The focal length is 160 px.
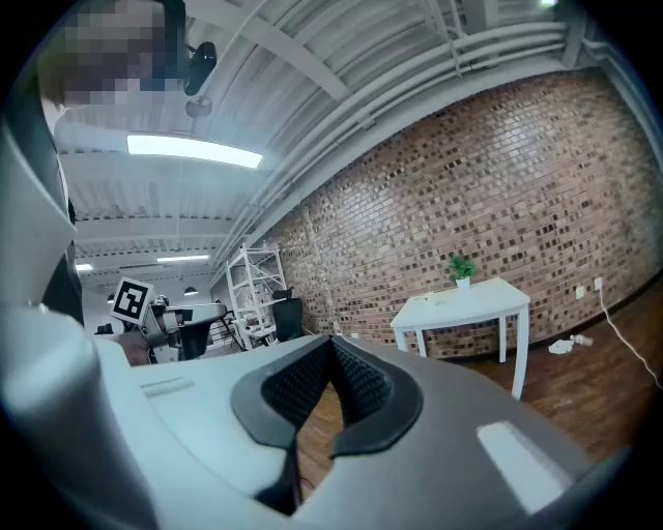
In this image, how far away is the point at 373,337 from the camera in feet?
5.303

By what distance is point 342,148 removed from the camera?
1.676 metres

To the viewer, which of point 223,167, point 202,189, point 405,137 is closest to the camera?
point 405,137

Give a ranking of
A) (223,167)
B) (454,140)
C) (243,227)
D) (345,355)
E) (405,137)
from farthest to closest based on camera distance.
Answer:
1. (243,227)
2. (223,167)
3. (405,137)
4. (454,140)
5. (345,355)

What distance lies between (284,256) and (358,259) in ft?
4.501

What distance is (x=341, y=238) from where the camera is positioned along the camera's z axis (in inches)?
70.77

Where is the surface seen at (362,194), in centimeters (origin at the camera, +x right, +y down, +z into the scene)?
(31.6, -72.3, 159.1)

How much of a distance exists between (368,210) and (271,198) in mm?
1499

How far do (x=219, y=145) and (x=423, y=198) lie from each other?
1.807 meters

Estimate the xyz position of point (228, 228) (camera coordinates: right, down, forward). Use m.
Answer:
(-2.308, -0.733, 3.063)

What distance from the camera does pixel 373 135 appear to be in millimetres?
1418

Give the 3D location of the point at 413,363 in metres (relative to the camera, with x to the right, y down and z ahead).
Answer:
(0.042, 0.053, 0.067)

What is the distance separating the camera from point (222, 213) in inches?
108.46

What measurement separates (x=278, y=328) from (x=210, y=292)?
4631 millimetres

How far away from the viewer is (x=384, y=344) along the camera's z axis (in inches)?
60.46

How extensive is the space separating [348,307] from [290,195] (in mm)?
1883

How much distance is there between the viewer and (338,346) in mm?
95

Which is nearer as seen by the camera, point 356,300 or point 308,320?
point 356,300

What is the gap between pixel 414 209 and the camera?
127.8cm

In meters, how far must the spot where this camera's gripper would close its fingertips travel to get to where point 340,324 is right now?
1.934

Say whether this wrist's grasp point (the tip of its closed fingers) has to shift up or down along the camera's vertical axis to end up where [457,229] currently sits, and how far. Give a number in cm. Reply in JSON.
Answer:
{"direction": "up", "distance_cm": 31.6}

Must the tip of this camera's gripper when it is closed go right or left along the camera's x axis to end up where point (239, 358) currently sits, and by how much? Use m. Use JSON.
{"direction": "left", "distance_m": 0.043}

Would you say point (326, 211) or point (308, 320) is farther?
point (308, 320)

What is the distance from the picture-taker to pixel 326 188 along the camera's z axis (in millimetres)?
1879

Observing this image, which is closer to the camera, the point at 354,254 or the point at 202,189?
the point at 354,254

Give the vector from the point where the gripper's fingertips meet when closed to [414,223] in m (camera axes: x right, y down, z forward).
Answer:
(0.746, -0.396, 1.185)

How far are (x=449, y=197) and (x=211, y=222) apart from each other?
390.6 centimetres
